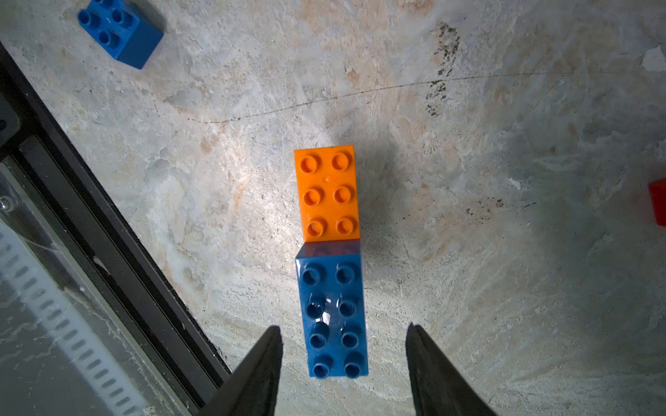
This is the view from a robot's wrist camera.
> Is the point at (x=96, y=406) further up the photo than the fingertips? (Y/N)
N
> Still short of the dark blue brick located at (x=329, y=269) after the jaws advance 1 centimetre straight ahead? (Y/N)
Y
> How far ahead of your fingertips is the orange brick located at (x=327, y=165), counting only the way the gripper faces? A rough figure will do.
5 centimetres
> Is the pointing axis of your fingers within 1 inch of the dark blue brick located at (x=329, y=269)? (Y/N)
Y
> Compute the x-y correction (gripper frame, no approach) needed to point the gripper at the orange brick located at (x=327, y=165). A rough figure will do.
left 1 centimetre, up 5 centimetres
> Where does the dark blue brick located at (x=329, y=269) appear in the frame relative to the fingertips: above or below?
above
